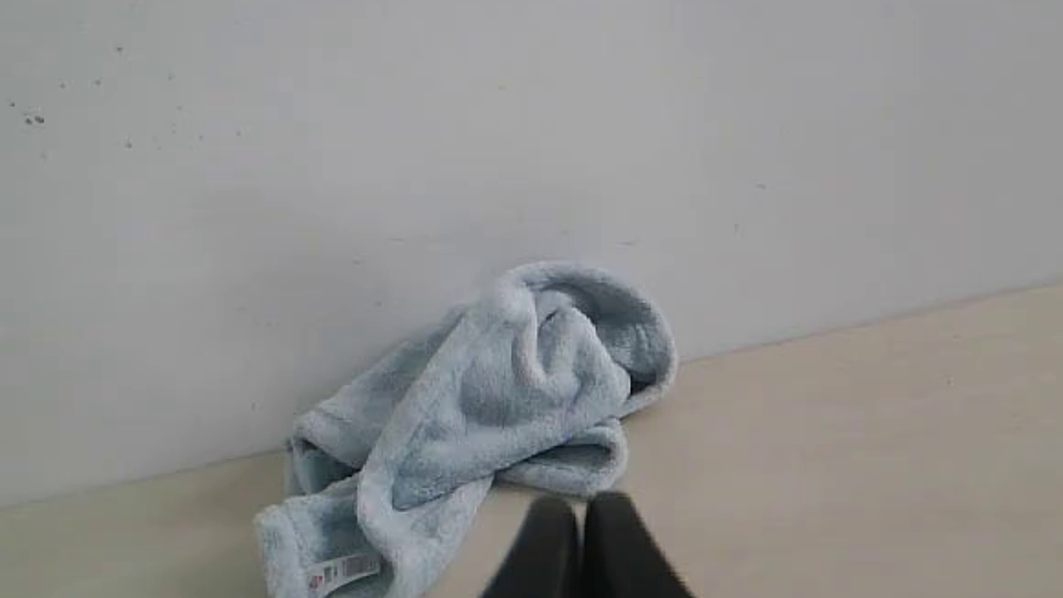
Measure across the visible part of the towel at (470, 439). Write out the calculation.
Actual size ~ 30.7 cm
Edges: (265, 578), (657, 313)
Size in the image = sqrt((657 - 265)**2 + (578 - 313)**2) = 473 px
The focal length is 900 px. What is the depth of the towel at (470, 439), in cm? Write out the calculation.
Depth = focal length * actual size / size in the image = 900 * 30.7 / 473 = 58.4 cm
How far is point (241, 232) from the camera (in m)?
0.71
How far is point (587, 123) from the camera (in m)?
0.64
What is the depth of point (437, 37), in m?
0.62
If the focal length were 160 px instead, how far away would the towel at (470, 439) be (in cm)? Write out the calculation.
Depth = focal length * actual size / size in the image = 160 * 30.7 / 473 = 10.4 cm
